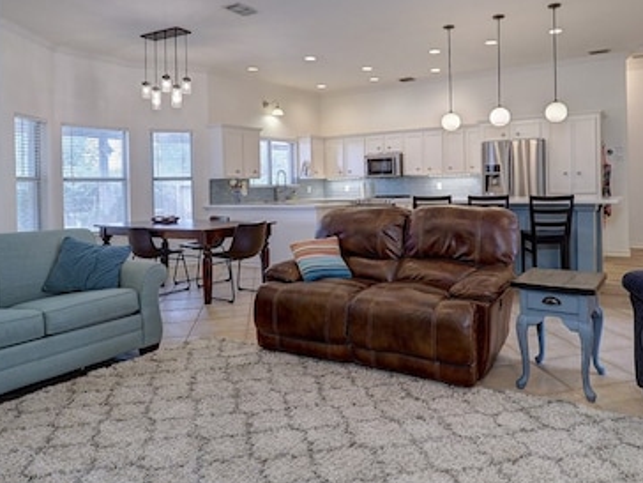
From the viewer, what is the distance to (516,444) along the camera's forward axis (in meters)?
2.26

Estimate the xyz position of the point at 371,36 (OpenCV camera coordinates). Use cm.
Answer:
(64, -253, 599)

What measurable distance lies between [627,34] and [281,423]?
20.0 feet

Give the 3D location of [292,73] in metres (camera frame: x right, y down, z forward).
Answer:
(-0.42, -2.74, 8.13)

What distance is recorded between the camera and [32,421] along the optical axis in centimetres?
291

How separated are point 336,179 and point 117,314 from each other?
21.6 feet

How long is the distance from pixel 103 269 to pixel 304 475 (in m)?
2.31

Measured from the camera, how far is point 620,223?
6932 millimetres

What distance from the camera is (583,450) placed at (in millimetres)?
2164

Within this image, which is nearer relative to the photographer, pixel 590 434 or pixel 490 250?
pixel 590 434

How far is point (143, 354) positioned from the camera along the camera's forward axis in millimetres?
3881

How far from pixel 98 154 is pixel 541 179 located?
6.30 m

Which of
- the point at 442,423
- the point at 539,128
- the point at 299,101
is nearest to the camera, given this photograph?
the point at 442,423

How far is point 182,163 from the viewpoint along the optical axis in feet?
26.3

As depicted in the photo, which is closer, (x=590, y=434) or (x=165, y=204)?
(x=590, y=434)

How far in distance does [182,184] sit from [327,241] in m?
4.72

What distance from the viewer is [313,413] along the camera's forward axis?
274 cm

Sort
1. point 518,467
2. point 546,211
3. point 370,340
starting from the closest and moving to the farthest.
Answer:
point 518,467
point 370,340
point 546,211

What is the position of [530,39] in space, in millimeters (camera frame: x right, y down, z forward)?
(2701, -2597, 5958)

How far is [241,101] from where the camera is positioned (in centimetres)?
837

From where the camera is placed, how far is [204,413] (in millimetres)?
2855

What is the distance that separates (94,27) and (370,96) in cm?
479

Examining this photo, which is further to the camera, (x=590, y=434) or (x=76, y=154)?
(x=76, y=154)
